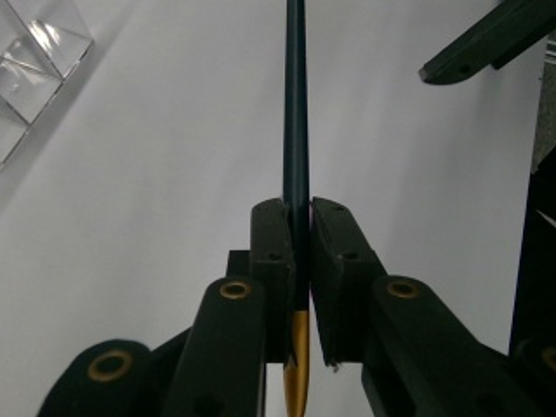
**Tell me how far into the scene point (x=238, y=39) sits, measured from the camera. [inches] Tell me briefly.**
From the viewpoint of this photo, point (x=238, y=39) is 11.0in away.

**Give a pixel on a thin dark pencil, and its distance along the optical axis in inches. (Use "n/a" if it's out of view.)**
(x=294, y=131), 3.6in

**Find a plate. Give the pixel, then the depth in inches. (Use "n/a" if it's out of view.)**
n/a

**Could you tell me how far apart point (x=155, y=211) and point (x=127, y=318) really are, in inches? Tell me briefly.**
Point (x=127, y=318) lies at a distance from point (x=155, y=211) of about 2.6in.

